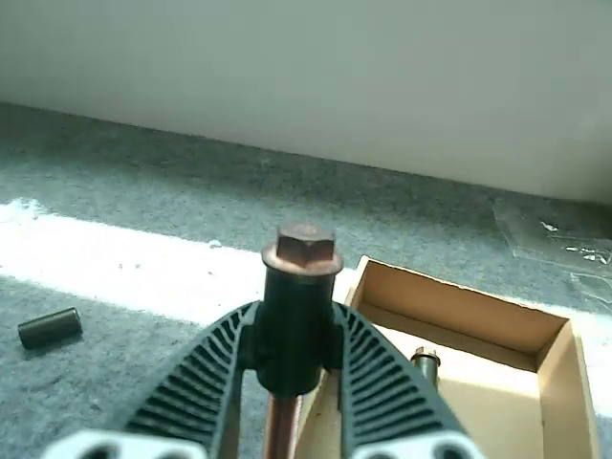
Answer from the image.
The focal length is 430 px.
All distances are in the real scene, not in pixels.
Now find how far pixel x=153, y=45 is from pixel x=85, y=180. Approximately 15.9 cm.
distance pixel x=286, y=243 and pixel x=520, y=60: Approximately 39.7 cm.
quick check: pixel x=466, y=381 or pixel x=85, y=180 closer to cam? Pixel x=466, y=381.
